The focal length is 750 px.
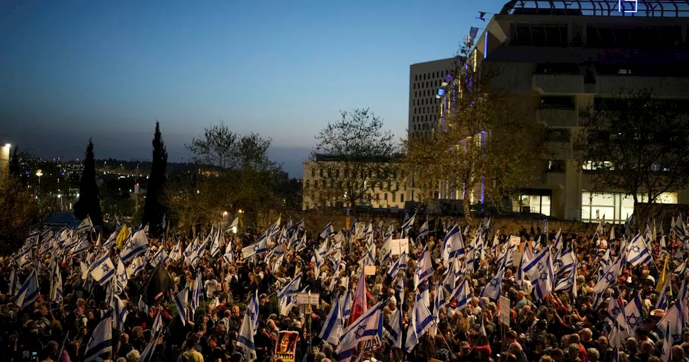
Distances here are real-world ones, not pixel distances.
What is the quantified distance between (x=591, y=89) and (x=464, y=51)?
65.3 feet

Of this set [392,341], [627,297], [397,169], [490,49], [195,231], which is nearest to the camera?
[392,341]

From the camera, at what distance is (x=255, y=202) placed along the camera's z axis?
4956 centimetres

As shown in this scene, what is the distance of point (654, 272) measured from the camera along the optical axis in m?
22.5

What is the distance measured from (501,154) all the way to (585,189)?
17727 mm

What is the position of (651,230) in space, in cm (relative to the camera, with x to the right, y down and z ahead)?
(1473, 236, 3606)

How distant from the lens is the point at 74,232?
31031mm

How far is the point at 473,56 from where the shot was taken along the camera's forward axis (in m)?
70.1

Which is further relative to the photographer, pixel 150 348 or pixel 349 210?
pixel 349 210

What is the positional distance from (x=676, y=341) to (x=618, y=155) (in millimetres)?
34369

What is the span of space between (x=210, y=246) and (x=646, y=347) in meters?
20.1

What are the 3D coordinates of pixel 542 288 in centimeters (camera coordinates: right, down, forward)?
(490, 265, 1858)

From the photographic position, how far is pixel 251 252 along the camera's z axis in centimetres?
2488

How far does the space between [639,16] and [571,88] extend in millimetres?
11759

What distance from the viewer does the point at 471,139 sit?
40.9m

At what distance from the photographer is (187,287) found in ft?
54.0

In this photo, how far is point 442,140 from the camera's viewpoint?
134 ft

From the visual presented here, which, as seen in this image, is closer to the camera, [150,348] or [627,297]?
[150,348]

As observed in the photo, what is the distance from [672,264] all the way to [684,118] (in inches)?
1439

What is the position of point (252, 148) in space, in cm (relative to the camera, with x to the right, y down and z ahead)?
(-626, -218, 5125)

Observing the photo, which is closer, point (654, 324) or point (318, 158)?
point (654, 324)

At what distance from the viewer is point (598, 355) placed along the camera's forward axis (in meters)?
10.9

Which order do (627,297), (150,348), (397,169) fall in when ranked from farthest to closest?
(397,169)
(627,297)
(150,348)
